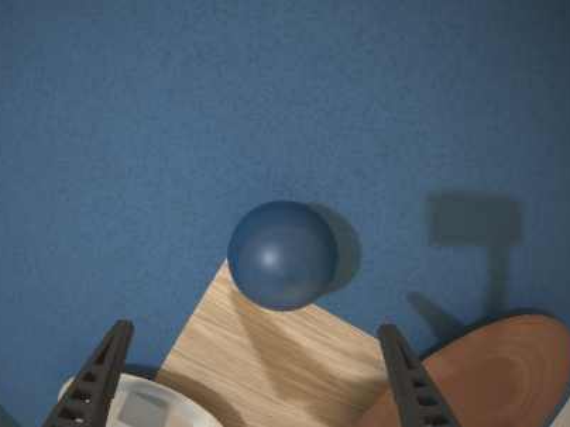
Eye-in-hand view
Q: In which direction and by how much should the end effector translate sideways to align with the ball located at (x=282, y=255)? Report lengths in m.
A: Right by 0.011 m.
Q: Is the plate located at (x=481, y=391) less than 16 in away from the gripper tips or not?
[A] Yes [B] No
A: A
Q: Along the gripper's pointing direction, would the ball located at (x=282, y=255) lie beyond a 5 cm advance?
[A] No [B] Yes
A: A
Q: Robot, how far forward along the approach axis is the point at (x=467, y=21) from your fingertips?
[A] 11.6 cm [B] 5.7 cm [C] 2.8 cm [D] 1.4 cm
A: A
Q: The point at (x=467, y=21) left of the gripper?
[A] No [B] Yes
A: A
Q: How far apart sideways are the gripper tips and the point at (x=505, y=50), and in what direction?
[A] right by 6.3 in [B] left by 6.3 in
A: A
